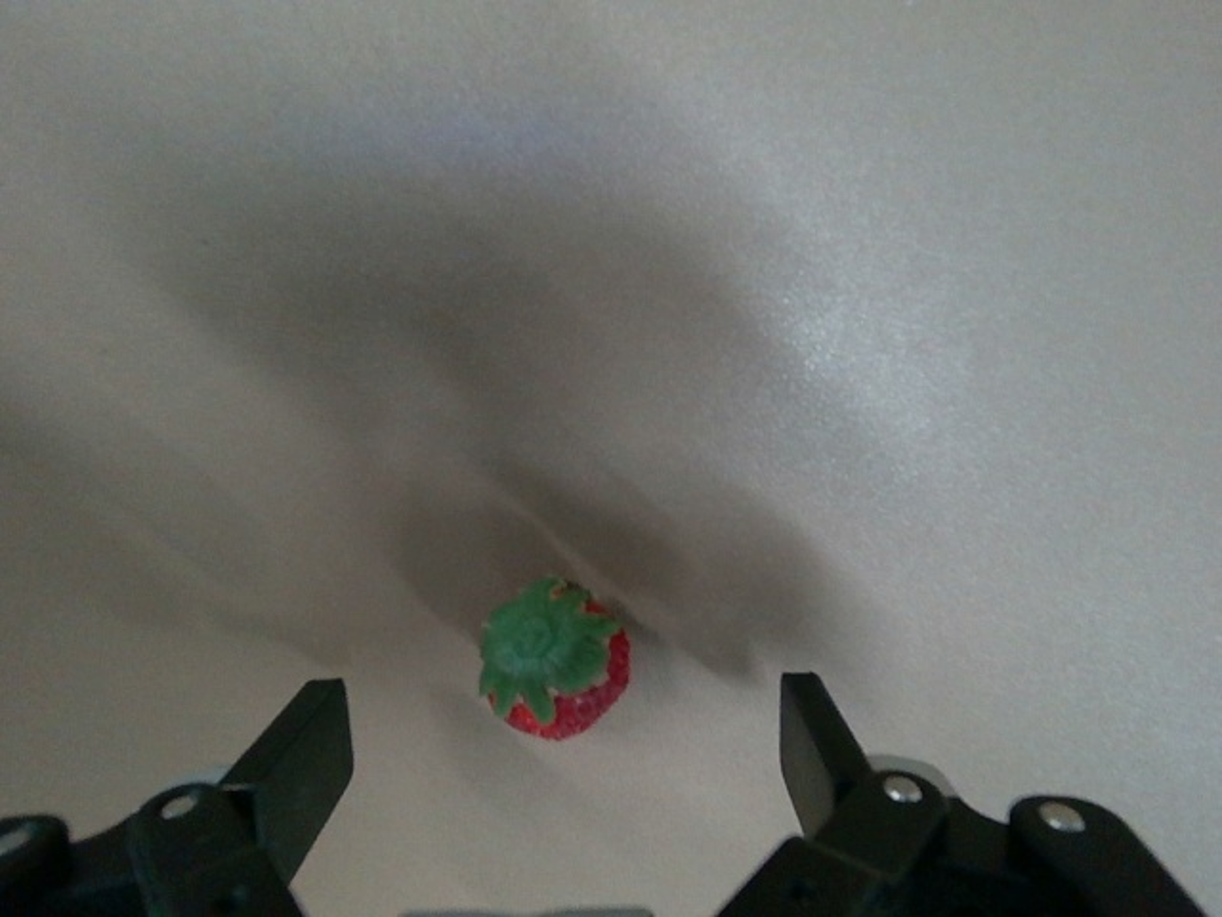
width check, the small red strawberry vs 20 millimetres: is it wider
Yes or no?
Yes

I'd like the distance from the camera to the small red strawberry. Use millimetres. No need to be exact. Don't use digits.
One hundred fifty-three millimetres

